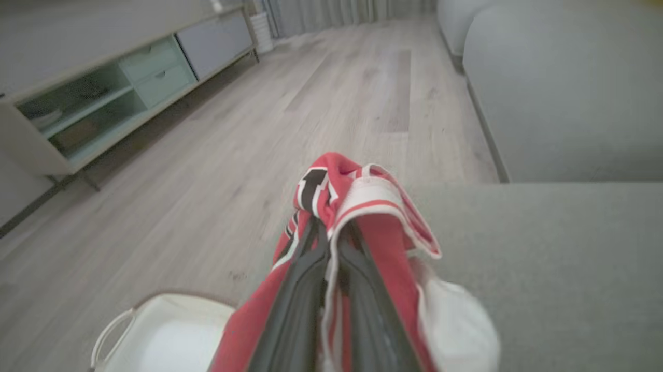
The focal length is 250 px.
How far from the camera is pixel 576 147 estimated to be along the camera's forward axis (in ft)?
1.36

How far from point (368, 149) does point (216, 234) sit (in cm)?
66.5

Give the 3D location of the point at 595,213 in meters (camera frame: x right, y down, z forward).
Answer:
(0.265, 0.027, 0.241)

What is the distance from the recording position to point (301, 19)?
3.20 meters

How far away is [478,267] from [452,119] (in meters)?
1.04

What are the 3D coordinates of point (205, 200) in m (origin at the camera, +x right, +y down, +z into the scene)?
(-0.514, 0.059, 1.022)

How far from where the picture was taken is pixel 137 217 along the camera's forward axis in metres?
1.02

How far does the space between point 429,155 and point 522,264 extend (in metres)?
0.79

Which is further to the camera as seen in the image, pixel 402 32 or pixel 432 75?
pixel 402 32

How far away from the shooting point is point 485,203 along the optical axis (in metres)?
0.28

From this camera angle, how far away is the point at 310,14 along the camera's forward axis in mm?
3153

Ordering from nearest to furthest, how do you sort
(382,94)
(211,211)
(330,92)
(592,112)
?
(592,112), (211,211), (382,94), (330,92)

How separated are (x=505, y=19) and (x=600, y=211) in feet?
3.15

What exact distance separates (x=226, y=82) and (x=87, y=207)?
1.50 m

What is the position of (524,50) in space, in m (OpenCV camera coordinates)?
(0.526, -0.370, 0.680)

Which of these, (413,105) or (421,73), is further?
(421,73)

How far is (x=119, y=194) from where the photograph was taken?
1.18 m

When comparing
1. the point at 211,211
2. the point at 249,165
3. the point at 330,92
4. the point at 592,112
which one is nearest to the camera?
the point at 592,112

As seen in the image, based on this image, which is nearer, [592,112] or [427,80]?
[592,112]

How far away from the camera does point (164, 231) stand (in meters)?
0.93

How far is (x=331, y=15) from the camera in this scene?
310.4 centimetres

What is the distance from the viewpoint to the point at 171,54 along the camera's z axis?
162.0 centimetres

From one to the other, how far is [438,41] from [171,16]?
2096 mm
